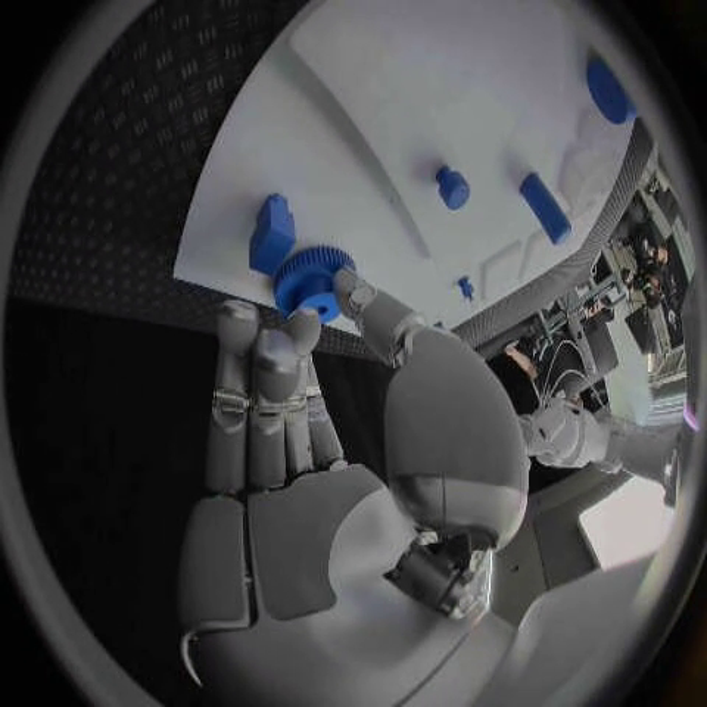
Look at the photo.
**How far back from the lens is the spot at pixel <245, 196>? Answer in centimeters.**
7.1 centimeters.

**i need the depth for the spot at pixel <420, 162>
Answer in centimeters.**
6.8 centimeters.

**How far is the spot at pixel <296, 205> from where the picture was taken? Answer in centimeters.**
8.5 centimeters.

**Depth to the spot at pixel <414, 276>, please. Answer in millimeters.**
168 millimeters.

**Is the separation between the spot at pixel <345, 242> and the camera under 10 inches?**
Yes.

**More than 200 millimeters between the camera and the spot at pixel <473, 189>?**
No.

